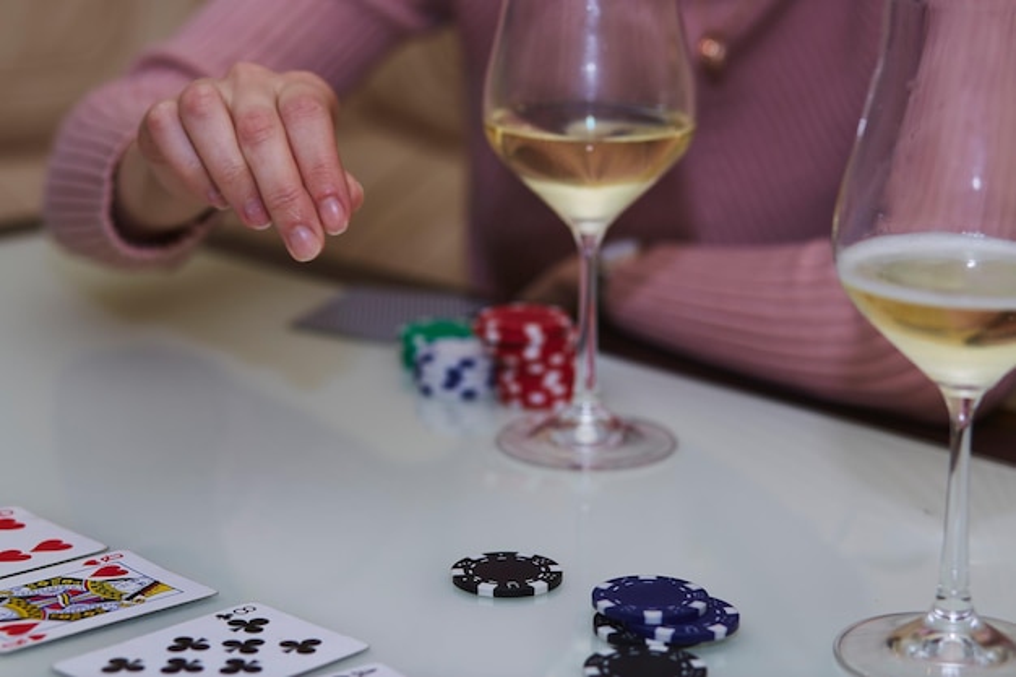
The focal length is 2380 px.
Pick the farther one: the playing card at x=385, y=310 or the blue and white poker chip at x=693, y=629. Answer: the playing card
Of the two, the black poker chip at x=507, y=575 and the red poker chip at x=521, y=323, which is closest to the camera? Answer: the black poker chip
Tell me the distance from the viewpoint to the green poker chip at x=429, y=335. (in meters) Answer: about 1.027 meters
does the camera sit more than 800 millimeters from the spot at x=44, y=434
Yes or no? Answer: yes
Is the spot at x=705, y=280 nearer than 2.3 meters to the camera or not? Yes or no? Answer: yes
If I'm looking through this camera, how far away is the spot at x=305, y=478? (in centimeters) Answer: about 90.1 centimeters
